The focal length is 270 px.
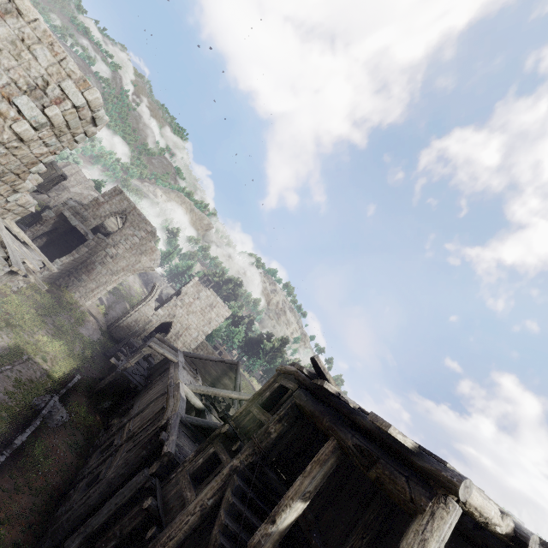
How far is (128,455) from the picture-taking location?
1122cm

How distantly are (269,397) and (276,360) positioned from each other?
193ft

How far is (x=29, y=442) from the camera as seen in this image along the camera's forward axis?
1216 cm

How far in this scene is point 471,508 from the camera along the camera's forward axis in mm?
4152

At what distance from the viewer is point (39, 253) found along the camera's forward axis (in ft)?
37.6

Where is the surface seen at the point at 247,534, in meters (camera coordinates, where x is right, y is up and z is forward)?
(-0.61, -6.09, 6.40)

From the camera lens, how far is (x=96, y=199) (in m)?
28.6

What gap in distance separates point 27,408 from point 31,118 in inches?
543

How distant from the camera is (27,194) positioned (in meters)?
11.6

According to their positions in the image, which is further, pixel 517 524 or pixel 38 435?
pixel 38 435

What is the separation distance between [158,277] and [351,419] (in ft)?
255

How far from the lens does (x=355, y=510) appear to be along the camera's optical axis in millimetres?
6723

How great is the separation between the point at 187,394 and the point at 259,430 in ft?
31.4

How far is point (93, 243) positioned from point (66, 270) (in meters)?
4.80

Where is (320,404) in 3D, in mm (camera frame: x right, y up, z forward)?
(1238, -3464, 7270)

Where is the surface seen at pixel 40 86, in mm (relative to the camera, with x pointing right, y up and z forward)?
(-6270, 5051, 7363)

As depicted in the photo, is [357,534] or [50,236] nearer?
[357,534]

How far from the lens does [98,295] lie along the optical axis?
2875 cm

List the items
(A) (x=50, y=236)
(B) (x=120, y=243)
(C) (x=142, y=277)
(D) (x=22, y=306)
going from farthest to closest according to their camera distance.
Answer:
(C) (x=142, y=277), (B) (x=120, y=243), (A) (x=50, y=236), (D) (x=22, y=306)

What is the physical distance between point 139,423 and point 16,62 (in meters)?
14.7

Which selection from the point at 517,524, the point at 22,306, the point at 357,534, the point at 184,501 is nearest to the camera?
the point at 517,524

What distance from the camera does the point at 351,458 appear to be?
5.54 meters
